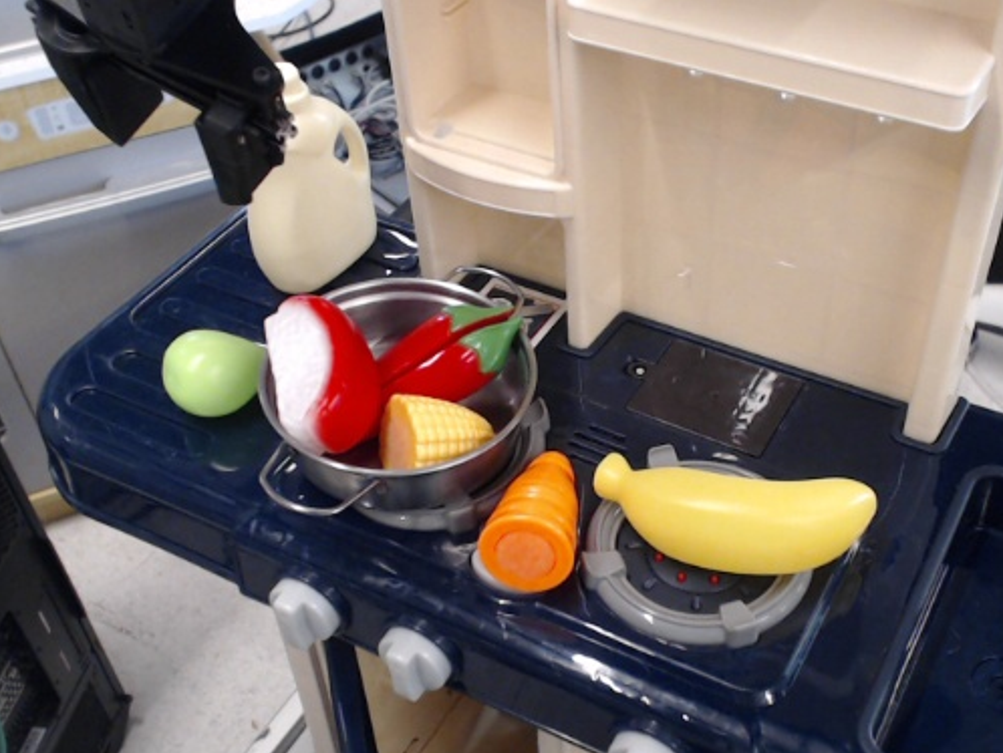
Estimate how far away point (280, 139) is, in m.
0.406
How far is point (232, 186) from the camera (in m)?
0.429
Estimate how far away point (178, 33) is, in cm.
38.9
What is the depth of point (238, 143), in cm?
40.5
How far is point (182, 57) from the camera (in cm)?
38.8
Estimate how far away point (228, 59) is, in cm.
38.9
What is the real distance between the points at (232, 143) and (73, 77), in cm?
6.6
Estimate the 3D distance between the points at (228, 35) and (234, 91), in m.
0.021
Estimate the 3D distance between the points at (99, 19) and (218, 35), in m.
0.035
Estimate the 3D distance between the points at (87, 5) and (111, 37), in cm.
1.2
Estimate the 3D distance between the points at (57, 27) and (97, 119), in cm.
4.0
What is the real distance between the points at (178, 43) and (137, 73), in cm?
3.3
